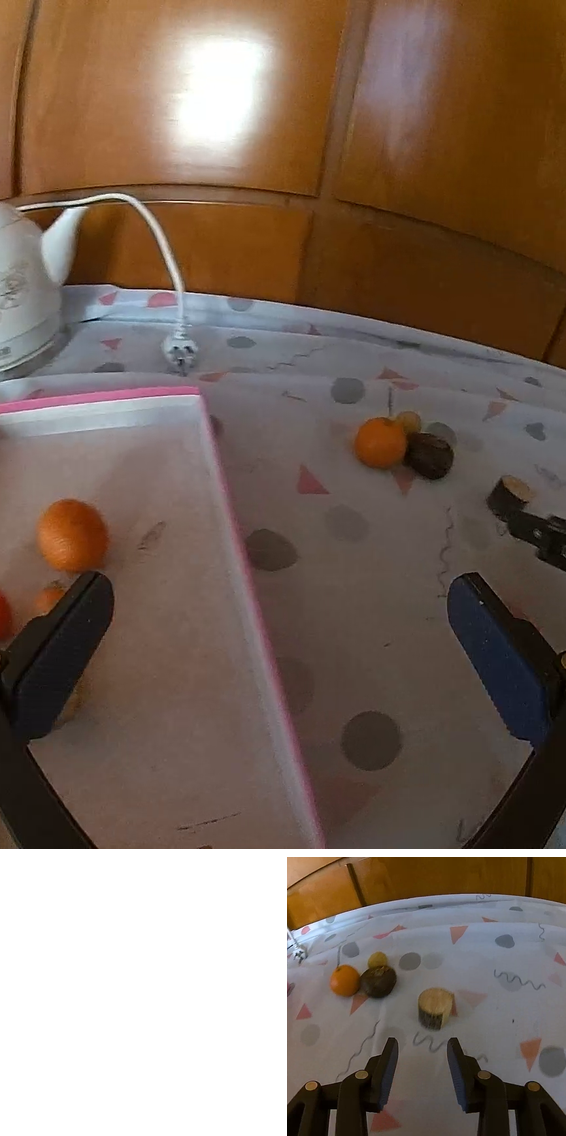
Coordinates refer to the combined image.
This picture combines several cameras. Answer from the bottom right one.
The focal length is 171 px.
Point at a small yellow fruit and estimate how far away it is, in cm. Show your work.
Position in the image: (377, 959)
Edge pixels: (367, 961), (387, 957)
Size in the image = √((387 - 367)² + (961 - 957)²) = 20 px
Actual size ≈ 2.6 cm
Distance from the camera = focal length · actual size / size in the image = 171 · 2.6 / 20 = 22.2 cm
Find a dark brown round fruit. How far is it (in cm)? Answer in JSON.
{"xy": [378, 982], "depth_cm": 18.3}
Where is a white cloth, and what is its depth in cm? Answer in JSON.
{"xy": [482, 958], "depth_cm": 20.8}
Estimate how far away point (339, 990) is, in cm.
18.8
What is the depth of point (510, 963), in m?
0.195
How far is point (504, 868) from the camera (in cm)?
25.5
